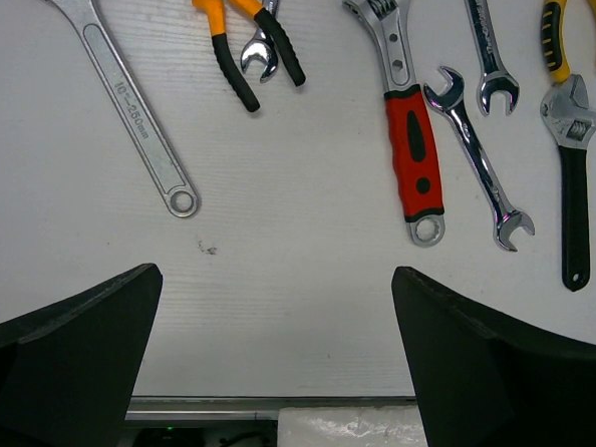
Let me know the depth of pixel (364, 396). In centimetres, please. approximately 36.7 centimetres
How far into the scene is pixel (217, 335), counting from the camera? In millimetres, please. approximately 340 millimetres
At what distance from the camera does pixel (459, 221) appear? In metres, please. approximately 0.343 metres
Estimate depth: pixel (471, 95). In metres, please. approximately 0.325 metres
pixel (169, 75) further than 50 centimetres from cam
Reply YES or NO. NO
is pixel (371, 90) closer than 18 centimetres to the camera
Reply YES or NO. NO
